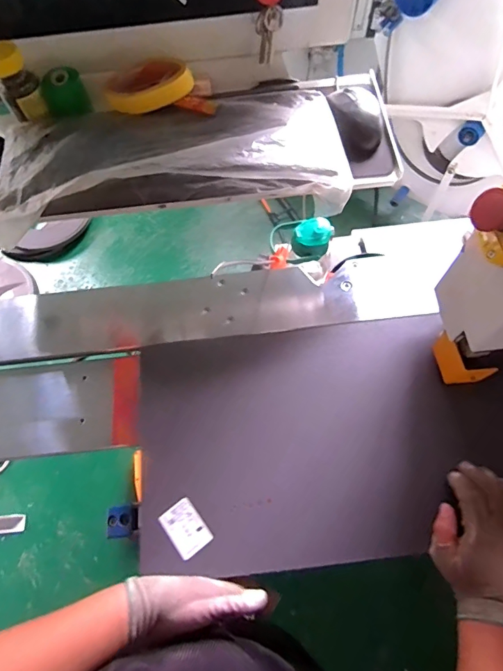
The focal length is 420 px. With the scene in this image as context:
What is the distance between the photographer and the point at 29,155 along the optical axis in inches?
22.40

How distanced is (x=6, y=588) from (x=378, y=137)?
62.87 inches

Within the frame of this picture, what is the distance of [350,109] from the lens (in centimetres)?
57.0

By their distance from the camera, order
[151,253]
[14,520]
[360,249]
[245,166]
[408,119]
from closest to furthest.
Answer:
[245,166], [360,249], [14,520], [408,119], [151,253]

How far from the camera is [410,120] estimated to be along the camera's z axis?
1510 millimetres

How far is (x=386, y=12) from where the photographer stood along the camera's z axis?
4.234ft

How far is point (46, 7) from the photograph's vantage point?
0.550 metres

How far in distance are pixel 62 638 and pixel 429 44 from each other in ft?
5.475

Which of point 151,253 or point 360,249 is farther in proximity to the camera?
point 151,253

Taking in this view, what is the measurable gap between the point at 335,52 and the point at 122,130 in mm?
1609

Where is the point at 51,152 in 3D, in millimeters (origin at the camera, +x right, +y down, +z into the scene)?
(-270, -247, 562)

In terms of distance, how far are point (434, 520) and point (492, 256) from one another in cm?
32.0

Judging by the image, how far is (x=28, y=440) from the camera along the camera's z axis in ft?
1.947

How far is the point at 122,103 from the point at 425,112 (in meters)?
1.261

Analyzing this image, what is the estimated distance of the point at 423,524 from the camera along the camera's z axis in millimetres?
516

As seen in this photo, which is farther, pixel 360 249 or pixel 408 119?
pixel 408 119

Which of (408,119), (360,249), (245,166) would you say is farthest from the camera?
(408,119)

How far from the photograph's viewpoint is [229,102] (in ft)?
1.913

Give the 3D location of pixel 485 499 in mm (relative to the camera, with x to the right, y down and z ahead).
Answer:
(275, 193, 489)

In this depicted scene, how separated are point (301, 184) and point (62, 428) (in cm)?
47.8

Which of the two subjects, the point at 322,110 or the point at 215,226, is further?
the point at 215,226

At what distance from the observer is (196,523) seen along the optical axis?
1.714 ft

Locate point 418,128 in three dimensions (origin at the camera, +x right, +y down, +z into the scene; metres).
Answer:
(0.608, -0.755, 1.516)
